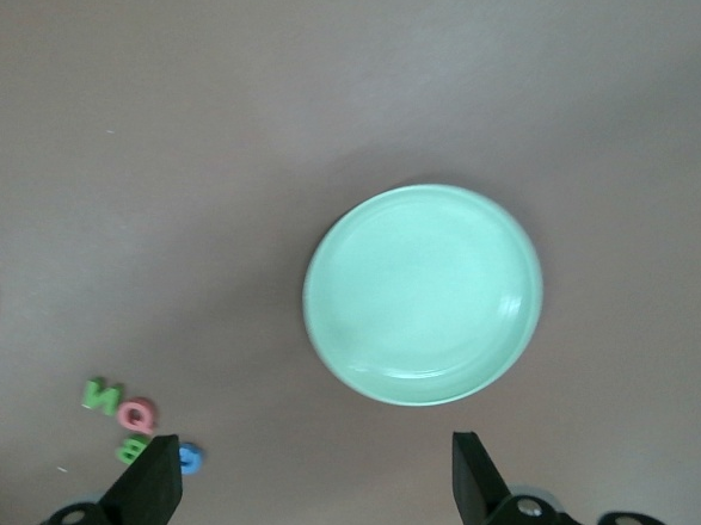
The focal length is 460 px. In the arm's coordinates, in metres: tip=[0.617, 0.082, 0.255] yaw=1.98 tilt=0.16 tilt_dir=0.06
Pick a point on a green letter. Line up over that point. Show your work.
Green letter: pixel (98, 396)
Where the gripper would land: (346, 267)
Gap right in the image ≈ -0.247 m
Gap up in the image ≈ -0.130 m
Image right, in the arm's axes = (cos(yaw), sin(yaw)) = (cos(1.98), sin(1.98)) = (-0.398, 0.917)
Image up, in the arm's axes = (-sin(yaw), cos(yaw)) = (-0.917, -0.398)
Move = gap right × image right + gap up × image up = -0.247 × (-0.398, 0.917) + (-0.130) × (-0.917, -0.398) = (0.218, -0.175) m
Goal = tip + move = (0.617, 0.082) + (0.218, -0.175) = (0.835, -0.093) m
Distance to move = √(0.218² + (-0.175)²) = 0.280 m
Already lined up (within 0.02 m)? 0.280 ≥ 0.02, so no
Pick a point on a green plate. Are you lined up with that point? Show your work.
Green plate: pixel (424, 284)
Where the gripper would land: (346, 267)
Gap right in the image ≈ 0.069 m
Gap up in the image ≈ -0.017 m
Image right, in the arm's axes = (cos(yaw), sin(yaw)) = (cos(1.98), sin(1.98)) = (-0.398, 0.917)
Image up, in the arm's axes = (-sin(yaw), cos(yaw)) = (-0.917, -0.398)
Move = gap right × image right + gap up × image up = 0.069 × (-0.398, 0.917) + (-0.017) × (-0.917, -0.398) = (-0.012, 0.070) m
Goal = tip + move = (0.617, 0.082) + (-0.012, 0.070) = (0.605, 0.152) m
Distance to move = √((-0.012)² + 0.070²) = 0.071 m
Lined up (within 0.02 m)? 0.071 ≥ 0.02, so no
